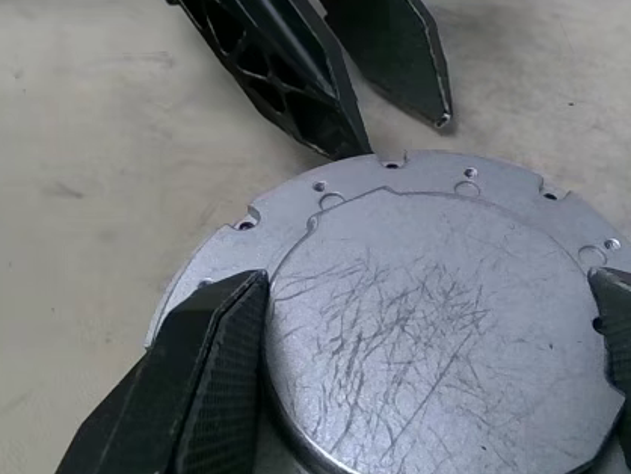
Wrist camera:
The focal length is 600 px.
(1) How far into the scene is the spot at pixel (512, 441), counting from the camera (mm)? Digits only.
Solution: 80
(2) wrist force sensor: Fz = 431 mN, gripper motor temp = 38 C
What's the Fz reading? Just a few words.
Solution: 431 mN
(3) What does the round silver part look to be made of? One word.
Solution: Metal
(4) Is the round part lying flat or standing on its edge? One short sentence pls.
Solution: It's lying flat on the surface.
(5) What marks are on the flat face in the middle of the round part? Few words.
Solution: Lots of thin, crisscrossing scratches
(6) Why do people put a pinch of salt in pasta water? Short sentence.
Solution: It seasons the pasta as it cooks.
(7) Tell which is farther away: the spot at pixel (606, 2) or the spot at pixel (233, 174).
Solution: spot at pixel (606, 2)
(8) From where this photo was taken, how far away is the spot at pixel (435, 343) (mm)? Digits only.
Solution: 91
